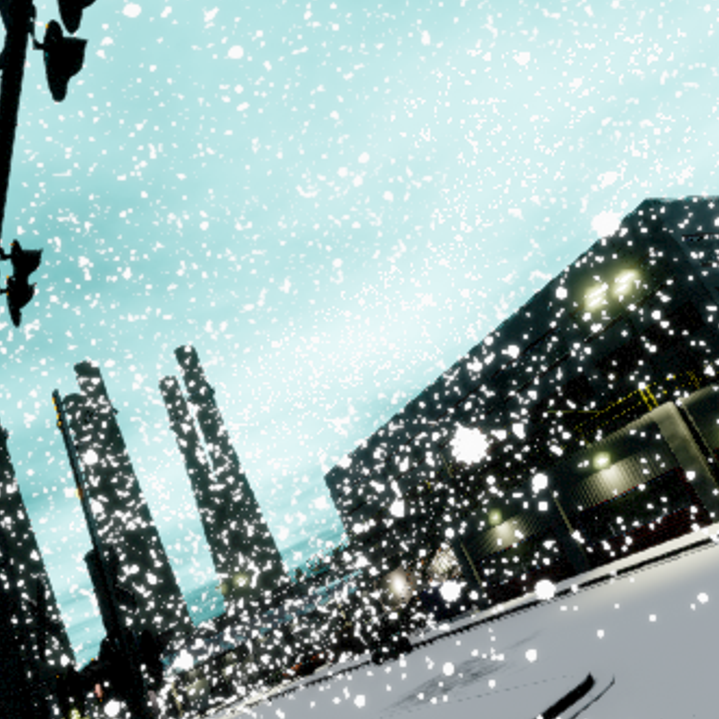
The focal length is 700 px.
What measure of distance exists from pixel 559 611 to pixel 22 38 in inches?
982

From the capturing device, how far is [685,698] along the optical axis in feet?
32.6

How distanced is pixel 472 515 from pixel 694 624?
956 inches

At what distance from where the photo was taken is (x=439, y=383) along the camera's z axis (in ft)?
166

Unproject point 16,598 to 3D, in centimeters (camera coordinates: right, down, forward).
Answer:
(-484, 342, 1058)

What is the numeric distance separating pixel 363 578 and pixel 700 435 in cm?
3968

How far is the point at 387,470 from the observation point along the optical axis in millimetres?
57770

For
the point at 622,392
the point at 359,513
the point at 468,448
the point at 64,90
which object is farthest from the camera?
the point at 359,513

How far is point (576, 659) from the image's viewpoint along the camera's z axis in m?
16.1

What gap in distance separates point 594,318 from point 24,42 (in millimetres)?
36698

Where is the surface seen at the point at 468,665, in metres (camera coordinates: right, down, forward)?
(3.76, 10.23, 23.25)

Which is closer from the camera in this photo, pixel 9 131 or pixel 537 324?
pixel 9 131

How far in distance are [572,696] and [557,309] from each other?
30534mm

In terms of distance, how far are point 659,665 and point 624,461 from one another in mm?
18126

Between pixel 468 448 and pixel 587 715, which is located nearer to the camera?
pixel 468 448

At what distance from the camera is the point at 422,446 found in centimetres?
5351

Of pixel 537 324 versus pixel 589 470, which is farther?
pixel 537 324

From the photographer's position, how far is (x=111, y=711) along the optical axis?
8.06m

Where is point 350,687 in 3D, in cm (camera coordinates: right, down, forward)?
(-21, 1621, 3499)

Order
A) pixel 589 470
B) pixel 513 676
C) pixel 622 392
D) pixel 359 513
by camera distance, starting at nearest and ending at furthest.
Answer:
pixel 513 676 → pixel 589 470 → pixel 622 392 → pixel 359 513

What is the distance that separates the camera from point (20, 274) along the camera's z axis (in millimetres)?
8949

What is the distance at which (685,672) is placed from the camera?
11095 millimetres

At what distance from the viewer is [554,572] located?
33583 millimetres
